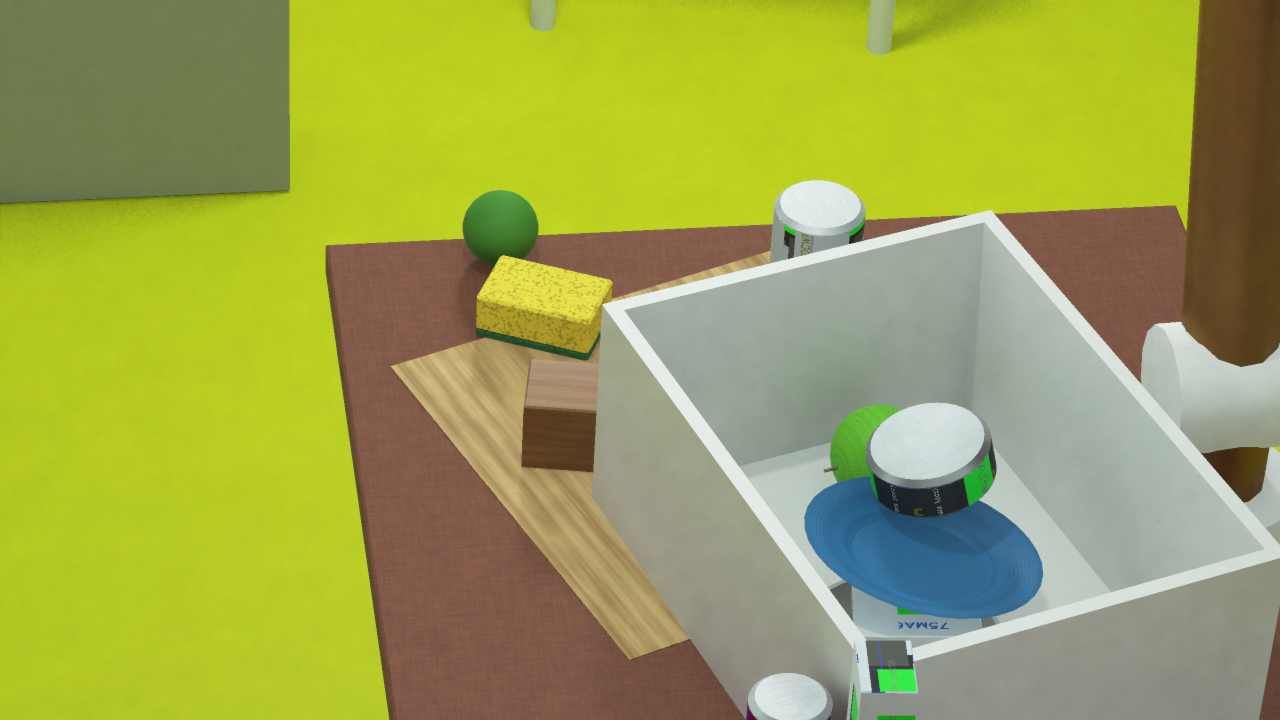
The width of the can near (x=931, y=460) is 0.3 feet.
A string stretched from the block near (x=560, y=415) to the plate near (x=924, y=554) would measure 1.0 feet.
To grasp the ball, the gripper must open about 0.2 feet.
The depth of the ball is 10.6 feet.
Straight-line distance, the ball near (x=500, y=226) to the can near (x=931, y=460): 1.6 feet.
